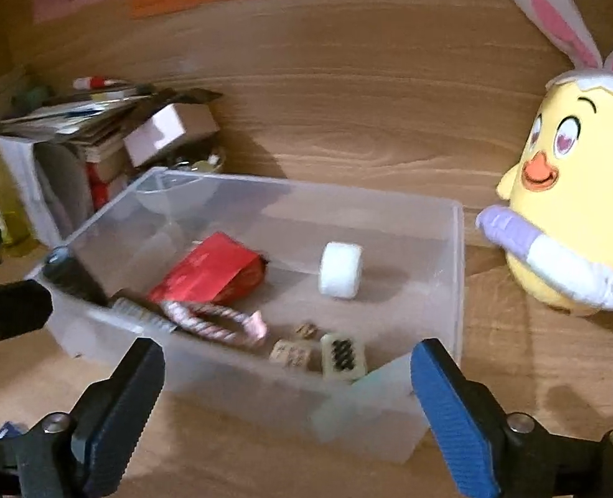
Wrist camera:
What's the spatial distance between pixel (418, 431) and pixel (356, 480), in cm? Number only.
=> 5.3
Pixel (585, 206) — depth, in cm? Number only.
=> 19.1
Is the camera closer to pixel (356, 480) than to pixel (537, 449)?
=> no
